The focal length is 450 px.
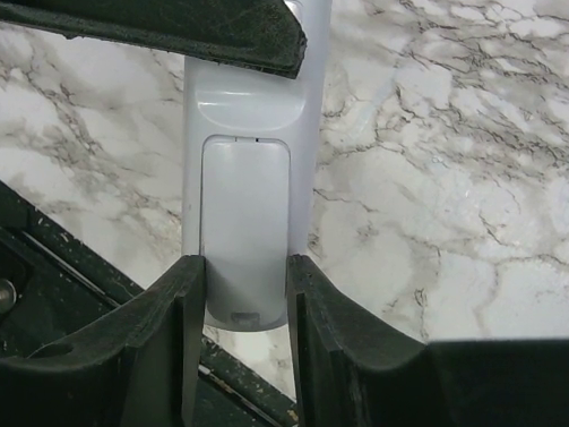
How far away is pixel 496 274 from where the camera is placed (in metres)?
0.326

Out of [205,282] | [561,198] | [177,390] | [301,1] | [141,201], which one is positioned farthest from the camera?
[141,201]

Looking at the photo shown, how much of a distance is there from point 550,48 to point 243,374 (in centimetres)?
33.4

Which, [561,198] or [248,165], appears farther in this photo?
[561,198]

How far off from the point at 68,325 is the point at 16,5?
336 mm

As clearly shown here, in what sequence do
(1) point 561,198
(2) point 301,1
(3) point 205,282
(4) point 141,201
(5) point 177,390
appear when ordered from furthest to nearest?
(4) point 141,201 → (1) point 561,198 → (3) point 205,282 → (2) point 301,1 → (5) point 177,390

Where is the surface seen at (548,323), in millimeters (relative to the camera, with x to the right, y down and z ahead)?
(186, 78, 321)

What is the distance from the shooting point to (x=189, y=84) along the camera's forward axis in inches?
5.27

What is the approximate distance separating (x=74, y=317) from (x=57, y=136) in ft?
0.523

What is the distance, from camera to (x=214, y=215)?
14.3 cm

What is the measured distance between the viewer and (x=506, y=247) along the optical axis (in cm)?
32.5

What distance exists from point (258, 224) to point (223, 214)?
12 millimetres

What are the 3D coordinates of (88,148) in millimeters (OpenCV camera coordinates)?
(-169, -56, 375)

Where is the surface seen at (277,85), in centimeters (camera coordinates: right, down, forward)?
(-0.2, -3.9, 13.4)

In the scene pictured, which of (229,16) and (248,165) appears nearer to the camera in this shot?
(229,16)

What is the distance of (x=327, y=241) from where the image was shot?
0.344 m

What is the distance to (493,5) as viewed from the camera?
32.5 cm

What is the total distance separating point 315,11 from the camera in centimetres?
12.9

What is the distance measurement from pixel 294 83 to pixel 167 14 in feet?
0.135

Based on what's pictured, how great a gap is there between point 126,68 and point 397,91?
0.736 feet

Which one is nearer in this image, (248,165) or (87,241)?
(248,165)

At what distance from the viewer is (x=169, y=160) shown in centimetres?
36.4

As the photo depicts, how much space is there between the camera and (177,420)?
0.345 feet
